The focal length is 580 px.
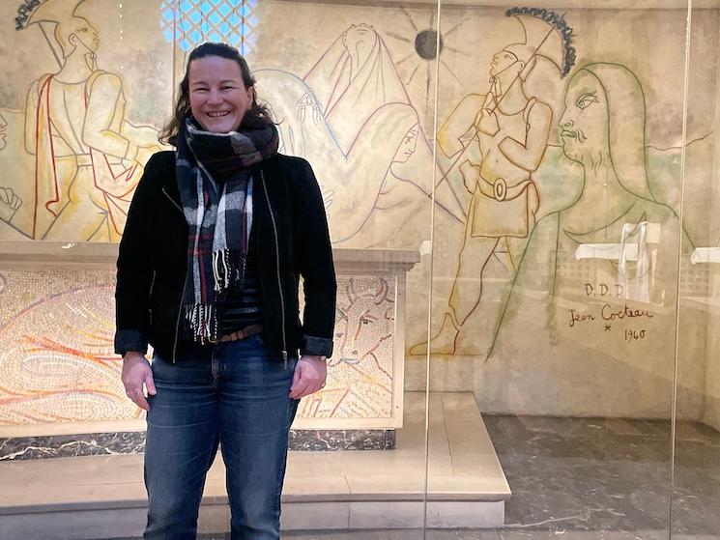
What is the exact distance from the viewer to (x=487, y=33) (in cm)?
212

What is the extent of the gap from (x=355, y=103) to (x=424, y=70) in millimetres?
284

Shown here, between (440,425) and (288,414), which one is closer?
(288,414)

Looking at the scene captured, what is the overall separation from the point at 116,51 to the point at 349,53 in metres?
0.86

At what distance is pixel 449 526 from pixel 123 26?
2132mm

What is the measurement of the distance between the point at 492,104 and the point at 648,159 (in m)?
0.61

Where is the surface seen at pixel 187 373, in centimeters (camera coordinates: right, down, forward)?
(-34, 21, 115)

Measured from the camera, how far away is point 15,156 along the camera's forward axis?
2.12m

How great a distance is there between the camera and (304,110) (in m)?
2.11

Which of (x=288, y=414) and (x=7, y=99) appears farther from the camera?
(x=7, y=99)

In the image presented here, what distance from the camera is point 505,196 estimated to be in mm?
2156

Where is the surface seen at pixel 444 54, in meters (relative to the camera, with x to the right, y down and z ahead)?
(0.31, -0.79, 2.12)

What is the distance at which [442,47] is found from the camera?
2115mm

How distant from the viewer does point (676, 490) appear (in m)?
2.12

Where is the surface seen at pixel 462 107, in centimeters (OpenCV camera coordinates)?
(38, -60, 212)

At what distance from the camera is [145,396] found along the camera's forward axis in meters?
1.23

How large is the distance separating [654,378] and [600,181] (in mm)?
767

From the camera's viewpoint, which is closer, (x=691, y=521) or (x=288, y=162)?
(x=288, y=162)

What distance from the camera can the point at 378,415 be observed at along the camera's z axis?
6.86 ft

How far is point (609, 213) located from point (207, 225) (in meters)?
1.58

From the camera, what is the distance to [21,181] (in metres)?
2.14
